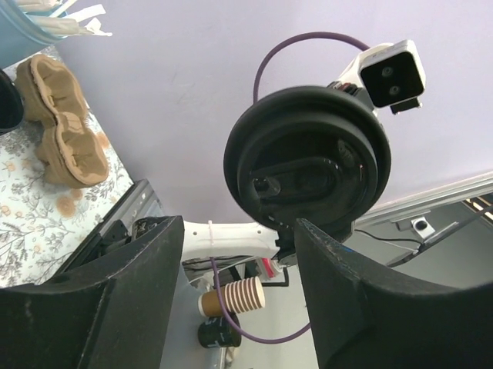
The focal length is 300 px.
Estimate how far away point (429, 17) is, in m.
0.597
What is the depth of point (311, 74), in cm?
65.6
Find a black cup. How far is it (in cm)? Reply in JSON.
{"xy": [216, 332], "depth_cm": 77.5}
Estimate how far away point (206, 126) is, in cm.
72.8
